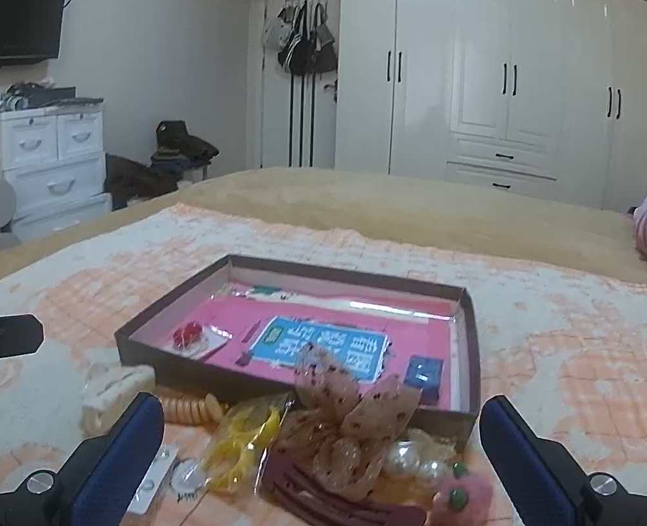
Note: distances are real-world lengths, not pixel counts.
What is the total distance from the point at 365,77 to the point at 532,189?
1387 mm

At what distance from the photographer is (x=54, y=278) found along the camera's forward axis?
0.484 meters

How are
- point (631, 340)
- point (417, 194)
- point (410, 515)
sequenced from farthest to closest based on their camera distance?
1. point (417, 194)
2. point (631, 340)
3. point (410, 515)

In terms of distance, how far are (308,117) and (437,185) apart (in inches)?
80.12

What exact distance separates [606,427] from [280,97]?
3529 mm

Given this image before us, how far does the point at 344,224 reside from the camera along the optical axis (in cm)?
83.1

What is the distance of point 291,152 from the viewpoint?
3.459 metres

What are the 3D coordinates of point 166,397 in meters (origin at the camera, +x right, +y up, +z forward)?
(-0.120, -0.101, 0.274)

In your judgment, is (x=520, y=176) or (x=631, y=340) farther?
(x=520, y=176)

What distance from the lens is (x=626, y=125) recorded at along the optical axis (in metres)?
2.067

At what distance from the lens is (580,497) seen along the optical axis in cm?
5.6

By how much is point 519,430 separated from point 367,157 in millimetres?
2794

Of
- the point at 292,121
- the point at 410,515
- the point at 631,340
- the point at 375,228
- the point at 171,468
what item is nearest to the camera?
the point at 410,515

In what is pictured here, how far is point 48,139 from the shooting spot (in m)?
1.265

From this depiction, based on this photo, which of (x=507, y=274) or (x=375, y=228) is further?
(x=375, y=228)

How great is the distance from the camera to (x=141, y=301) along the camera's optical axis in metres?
0.441

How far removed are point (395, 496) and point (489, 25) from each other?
287.6 centimetres

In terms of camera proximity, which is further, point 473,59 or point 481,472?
point 473,59

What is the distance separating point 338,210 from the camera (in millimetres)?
973

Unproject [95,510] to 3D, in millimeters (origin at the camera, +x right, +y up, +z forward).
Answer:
(-46, -49, 59)

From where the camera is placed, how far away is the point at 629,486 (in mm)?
188

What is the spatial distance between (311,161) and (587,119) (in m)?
2.283

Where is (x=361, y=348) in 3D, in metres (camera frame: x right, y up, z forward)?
(0.037, -0.082, 0.377)
